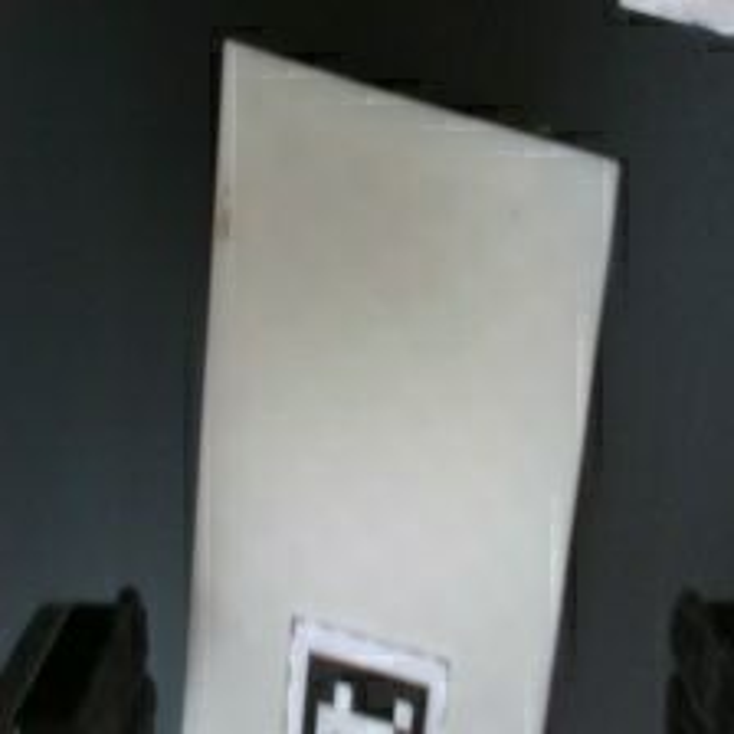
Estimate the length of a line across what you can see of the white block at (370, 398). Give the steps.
Real span ≈ 6.1 cm
Edge pixels: (203, 387), (586, 413)
Span in the image = √((586 - 203)² + (413 - 387)²) = 384 px
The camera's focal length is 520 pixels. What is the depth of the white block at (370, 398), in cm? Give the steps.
Depth = focal length · real span / span in the image = 520 · 6.1 / 384 = 8.3 cm
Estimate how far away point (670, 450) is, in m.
0.113
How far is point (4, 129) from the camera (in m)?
0.107
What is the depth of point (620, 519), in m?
0.114
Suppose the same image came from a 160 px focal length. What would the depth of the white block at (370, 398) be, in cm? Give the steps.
Depth = focal length · real span / span in the image = 160 · 6.1 / 384 = 2.5 cm
